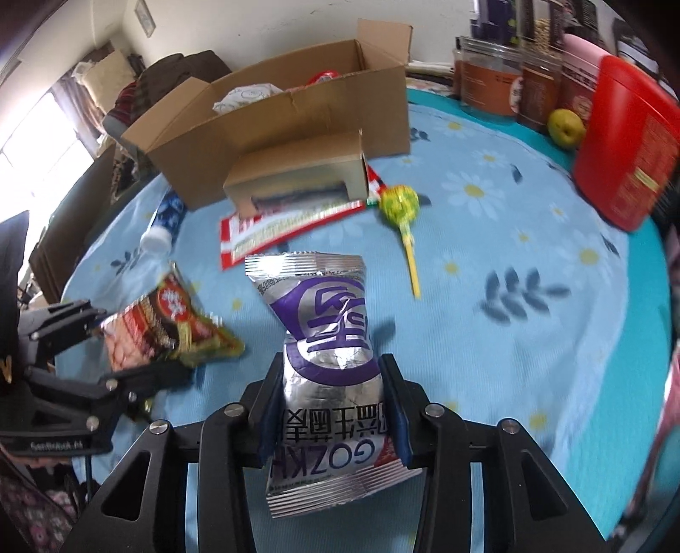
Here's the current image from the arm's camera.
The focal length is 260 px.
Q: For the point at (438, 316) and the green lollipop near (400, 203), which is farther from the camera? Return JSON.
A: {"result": "green lollipop near (400, 203)"}
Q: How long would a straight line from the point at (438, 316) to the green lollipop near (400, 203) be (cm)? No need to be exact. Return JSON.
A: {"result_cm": 7}
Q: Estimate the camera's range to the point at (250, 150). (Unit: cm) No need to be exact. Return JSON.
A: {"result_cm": 19}
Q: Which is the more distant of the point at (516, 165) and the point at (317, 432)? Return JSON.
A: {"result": "point at (516, 165)"}
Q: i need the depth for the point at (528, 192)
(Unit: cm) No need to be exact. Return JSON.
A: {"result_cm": 16}
